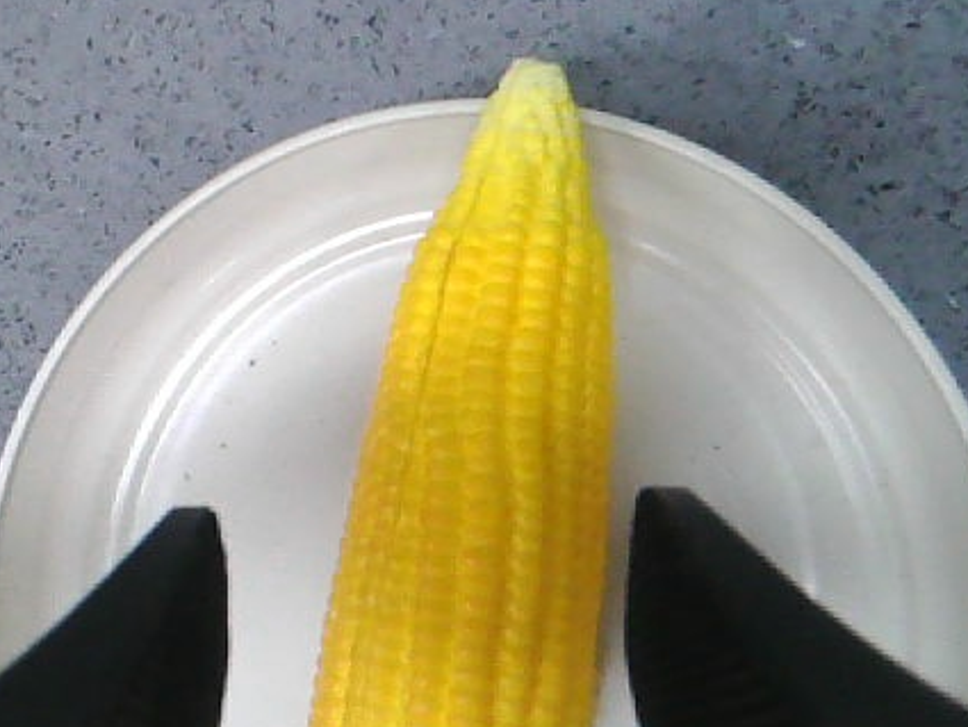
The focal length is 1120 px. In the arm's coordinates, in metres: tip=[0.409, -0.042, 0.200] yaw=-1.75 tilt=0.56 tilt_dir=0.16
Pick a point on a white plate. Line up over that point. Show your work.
White plate: pixel (210, 377)
Going straight down, the gripper lands at: (487, 547)
Offset right in the picture ≈ -0.066 m
Offset up in the picture ≈ 0.032 m
Picture right, in the arm's axes = (cos(yaw), sin(yaw)) = (cos(-1.75), sin(-1.75)) = (-0.178, -0.984)
Picture up, in the arm's axes = (-sin(yaw), cos(yaw)) = (0.984, -0.178)
Move = offset right * picture right + offset up * picture up = -0.066 * (-0.178, -0.984) + 0.032 * (0.984, -0.178) = (0.043, 0.059) m
Goal = tip + move = (0.409, -0.042) + (0.043, 0.059) = (0.452, 0.017) m
Length of the move = sqrt(0.043^2 + 0.059^2) = 0.073 m
Lined up to begin with (within 0.02 m)? 0.073 >= 0.02, so no
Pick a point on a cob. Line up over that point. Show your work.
Cob: pixel (458, 657)
Going straight down, the gripper lands at: (487, 547)
Offset right in the picture ≈ -0.004 m
Offset up in the picture ≈ -0.016 m
Picture right, in the arm's axes = (cos(yaw), sin(yaw)) = (cos(-1.75), sin(-1.75)) = (-0.178, -0.984)
Picture up, in the arm's axes = (-sin(yaw), cos(yaw)) = (0.984, -0.178)
Move = offset right * picture right + offset up * picture up = -0.004 * (-0.178, -0.984) + (-0.016) * (0.984, -0.178) = (-0.015, 0.007) m
Goal = tip + move = (0.409, -0.042) + (-0.015, 0.007) = (0.394, -0.035) m
Length of the move = sqrt((-0.015)^2 + 0.007^2) = 0.017 m
Lined up to begin with (within 0.02 m)? 0.017 < 0.02, so yes
